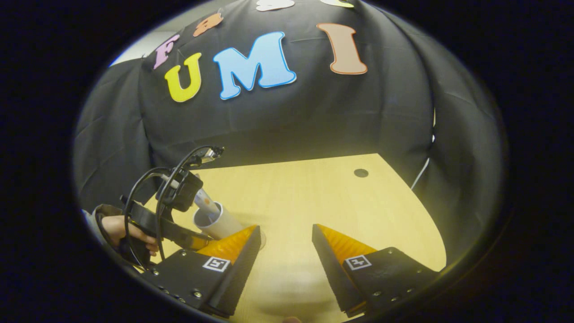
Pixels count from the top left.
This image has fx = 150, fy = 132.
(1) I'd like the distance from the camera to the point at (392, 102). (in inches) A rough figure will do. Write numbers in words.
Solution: Fifteen inches.
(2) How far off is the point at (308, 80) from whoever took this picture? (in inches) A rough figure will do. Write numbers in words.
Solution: Seventeen inches.
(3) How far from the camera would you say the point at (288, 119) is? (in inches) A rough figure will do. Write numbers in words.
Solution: Twenty-one inches.
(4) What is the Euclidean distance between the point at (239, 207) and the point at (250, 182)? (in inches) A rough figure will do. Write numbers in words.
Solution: Six inches.
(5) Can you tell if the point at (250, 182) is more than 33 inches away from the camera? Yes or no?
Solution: No.
